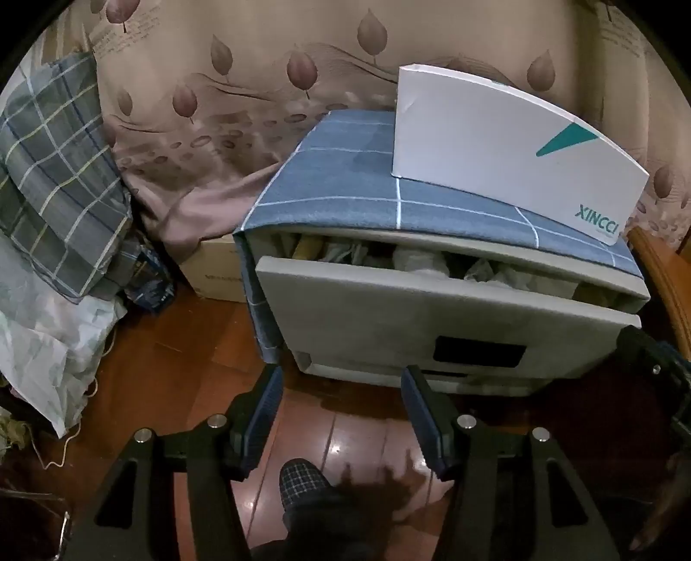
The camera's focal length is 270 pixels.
What is the distance between the camera and pixel 115,329 (m)? A rough figure will do. Tell me briefly.
Answer: Roughly 0.68 metres.
What is the distance between the camera and pixel 283,208 (m)? A rough figure will do. Tell me briefly.
Answer: Roughly 0.22 metres.
What is the distance between the camera and pixel 217,97 (m)? A rough figure will do. Tell me briefly.
Answer: Roughly 0.41 metres.
What is the distance between the camera and pixel 153,308 (m)? A rough figure will do. Tell me briefly.
Answer: Roughly 0.71 metres.
What is the distance between the camera and pixel 318,83 (m)? A rough figure will do. Tell me briefly.
Answer: Roughly 0.42 metres.
What is the distance between the camera and pixel 331,415 (m)? A rough figure will do. Tell me briefly.
Answer: Roughly 0.55 metres.
Give an estimate of the distance between pixel 217,97 and pixel 331,415. [m] A rough figure will do. Tell me briefly.
Answer: About 0.76 metres apart.
